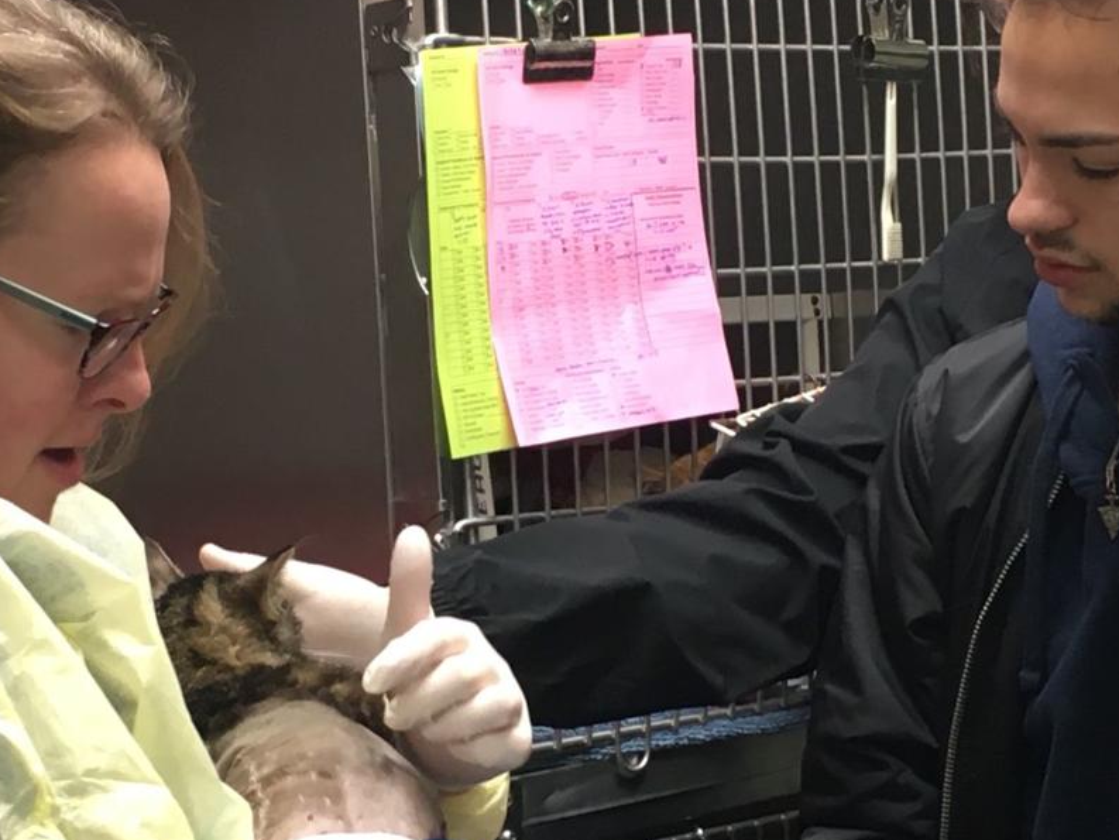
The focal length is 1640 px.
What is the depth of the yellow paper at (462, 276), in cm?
128.6
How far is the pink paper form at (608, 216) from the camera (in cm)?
137.9
